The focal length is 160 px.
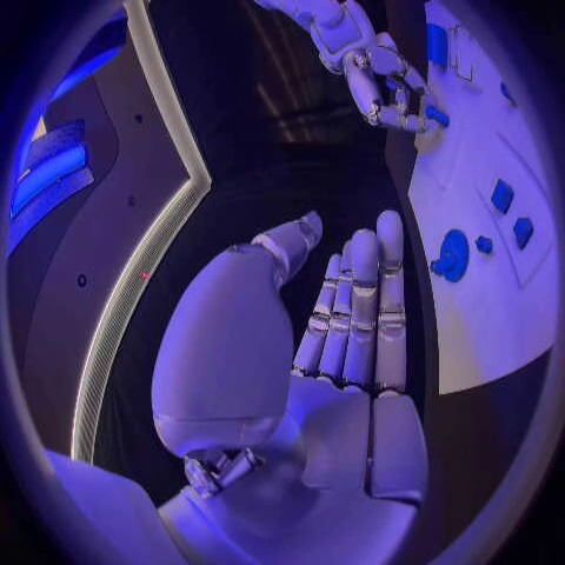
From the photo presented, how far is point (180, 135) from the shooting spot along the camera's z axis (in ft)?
3.592

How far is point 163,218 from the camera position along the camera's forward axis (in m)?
1.035

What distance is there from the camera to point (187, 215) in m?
1.222

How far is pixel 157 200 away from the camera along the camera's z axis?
1.000m

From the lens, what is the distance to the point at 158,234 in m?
1.004

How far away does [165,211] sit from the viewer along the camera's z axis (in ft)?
3.436

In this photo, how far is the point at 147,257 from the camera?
933 millimetres

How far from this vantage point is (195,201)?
1280 millimetres

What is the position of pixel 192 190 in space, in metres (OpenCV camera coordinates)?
(-0.870, -0.699, 1.249)

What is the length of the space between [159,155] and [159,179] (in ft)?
0.614

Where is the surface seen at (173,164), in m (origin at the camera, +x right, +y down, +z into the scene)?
(-1.017, -0.869, 1.084)

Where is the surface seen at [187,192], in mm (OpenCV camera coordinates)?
(-893, -666, 1210)

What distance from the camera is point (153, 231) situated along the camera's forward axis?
974 millimetres
